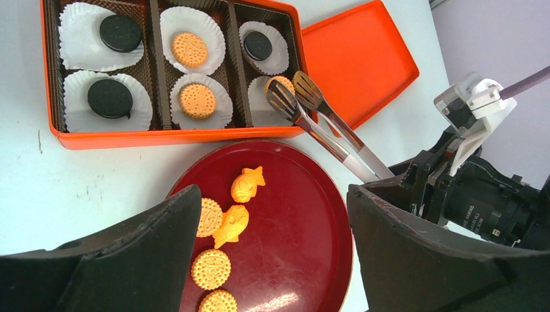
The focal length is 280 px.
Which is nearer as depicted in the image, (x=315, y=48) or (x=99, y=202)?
(x=99, y=202)

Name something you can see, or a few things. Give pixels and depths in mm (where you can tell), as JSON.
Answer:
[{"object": "box", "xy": [175, 136], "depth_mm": 321}, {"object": "tan cookie", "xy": [287, 84]}]

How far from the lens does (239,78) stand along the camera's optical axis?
1.241ft

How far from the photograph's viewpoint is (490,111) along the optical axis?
0.206 meters

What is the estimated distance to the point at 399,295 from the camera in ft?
0.284

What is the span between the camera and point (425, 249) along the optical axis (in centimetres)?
7.0

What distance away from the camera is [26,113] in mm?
295

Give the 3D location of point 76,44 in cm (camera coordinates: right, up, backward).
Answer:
(-23.2, 13.1, -32.1)

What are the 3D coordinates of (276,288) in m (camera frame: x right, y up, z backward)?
(0.000, -0.185, -0.393)

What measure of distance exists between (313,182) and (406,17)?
1.752 feet

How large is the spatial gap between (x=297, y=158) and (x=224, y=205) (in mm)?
137

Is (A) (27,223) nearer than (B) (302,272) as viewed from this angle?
Yes

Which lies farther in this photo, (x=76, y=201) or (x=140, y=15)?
(x=140, y=15)

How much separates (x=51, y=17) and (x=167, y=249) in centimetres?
31.9

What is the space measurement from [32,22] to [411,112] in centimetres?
66.6

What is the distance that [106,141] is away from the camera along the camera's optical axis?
296mm

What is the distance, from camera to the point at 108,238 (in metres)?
0.078

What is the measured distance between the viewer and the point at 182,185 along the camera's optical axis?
13.64 inches
